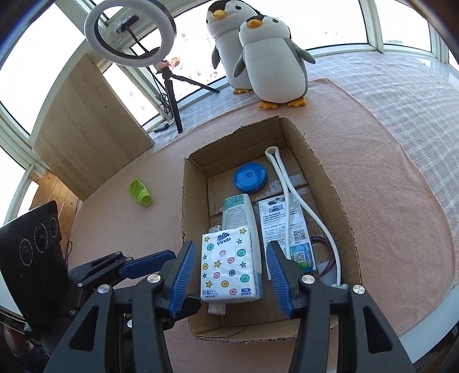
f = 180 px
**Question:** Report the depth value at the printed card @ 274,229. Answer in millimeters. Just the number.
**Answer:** 207

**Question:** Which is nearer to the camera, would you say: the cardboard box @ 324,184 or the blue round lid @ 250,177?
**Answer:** cardboard box

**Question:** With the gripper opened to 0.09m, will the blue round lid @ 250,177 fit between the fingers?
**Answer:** yes

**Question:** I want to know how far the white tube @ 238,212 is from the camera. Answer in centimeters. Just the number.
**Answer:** 22.4

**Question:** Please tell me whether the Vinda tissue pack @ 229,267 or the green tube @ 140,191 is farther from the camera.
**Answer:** green tube

